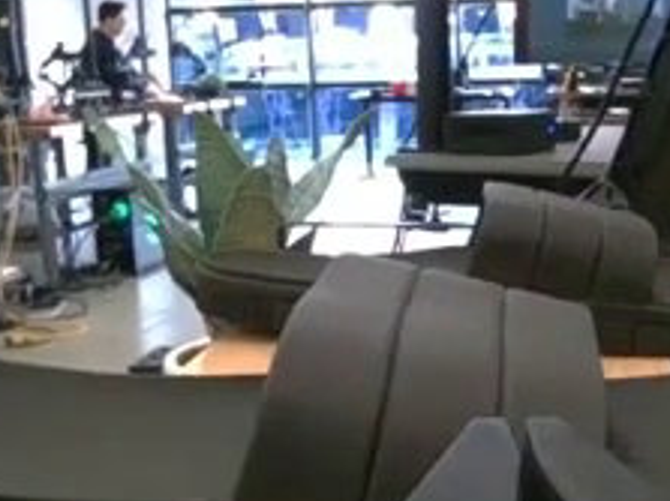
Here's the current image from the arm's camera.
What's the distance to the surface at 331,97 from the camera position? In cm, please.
506.6 cm
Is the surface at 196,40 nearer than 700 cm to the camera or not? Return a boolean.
true
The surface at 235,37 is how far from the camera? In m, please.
5.109 m
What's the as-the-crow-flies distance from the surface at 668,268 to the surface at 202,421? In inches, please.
10.3 in
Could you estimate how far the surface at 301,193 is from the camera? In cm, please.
63.2 cm
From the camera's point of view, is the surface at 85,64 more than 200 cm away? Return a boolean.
true
